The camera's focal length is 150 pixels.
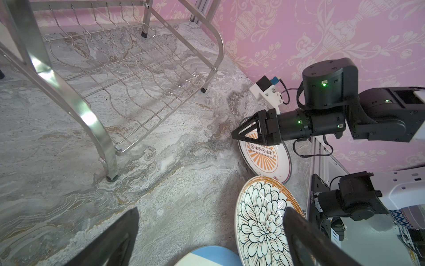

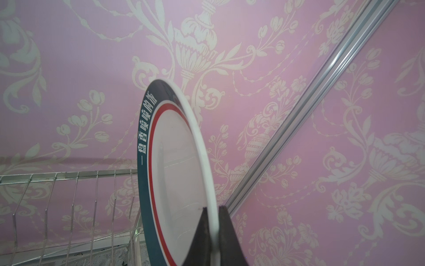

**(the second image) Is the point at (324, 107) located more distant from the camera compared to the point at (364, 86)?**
yep

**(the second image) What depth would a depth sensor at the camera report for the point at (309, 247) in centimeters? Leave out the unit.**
36.5

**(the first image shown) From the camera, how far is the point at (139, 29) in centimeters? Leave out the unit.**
44.2

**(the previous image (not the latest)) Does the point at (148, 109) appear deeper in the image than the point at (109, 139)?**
yep

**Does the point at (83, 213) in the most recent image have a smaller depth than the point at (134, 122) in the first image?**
nope

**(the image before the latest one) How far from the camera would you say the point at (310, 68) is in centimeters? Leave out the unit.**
26.3

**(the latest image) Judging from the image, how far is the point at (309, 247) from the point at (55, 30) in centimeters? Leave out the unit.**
61.3

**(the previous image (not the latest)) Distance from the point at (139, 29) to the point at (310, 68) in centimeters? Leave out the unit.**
46.3

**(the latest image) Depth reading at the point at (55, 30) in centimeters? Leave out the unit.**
19.3

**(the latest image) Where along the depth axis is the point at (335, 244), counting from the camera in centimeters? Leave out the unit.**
32.8

